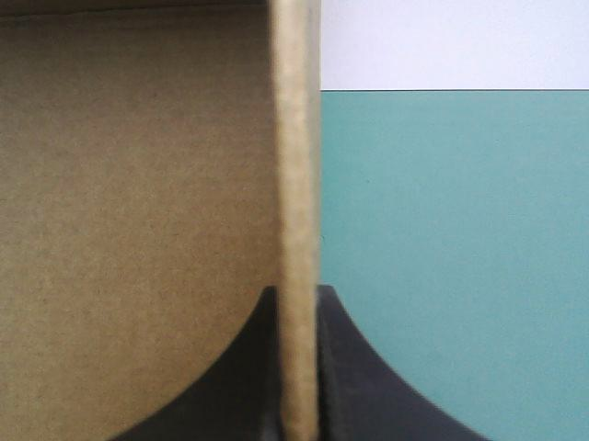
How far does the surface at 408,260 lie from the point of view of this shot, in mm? ~482 mm
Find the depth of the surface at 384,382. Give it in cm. ~7.6 cm
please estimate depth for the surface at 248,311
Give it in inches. ~6.3 in
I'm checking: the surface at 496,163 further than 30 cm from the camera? yes
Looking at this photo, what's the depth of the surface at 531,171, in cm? ~50.5 cm
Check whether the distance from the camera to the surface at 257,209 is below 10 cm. no
